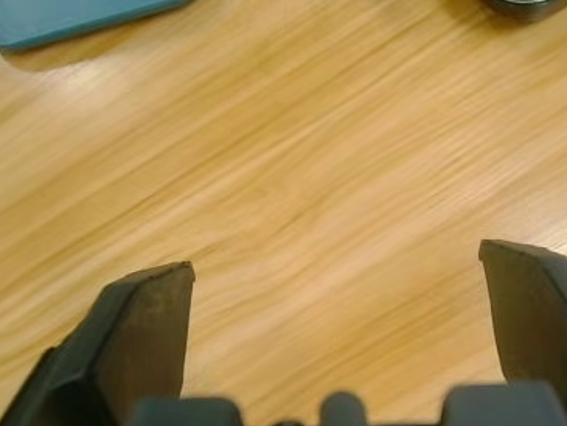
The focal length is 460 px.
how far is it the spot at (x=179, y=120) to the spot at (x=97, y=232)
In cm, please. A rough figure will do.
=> 9 centimetres
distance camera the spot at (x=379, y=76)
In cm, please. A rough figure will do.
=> 29 centimetres
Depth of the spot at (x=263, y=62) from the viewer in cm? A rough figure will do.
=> 31 centimetres
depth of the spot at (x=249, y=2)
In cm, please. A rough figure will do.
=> 32 centimetres
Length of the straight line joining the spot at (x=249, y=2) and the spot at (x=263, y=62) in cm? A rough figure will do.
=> 4 centimetres
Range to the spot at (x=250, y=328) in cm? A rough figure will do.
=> 27 centimetres
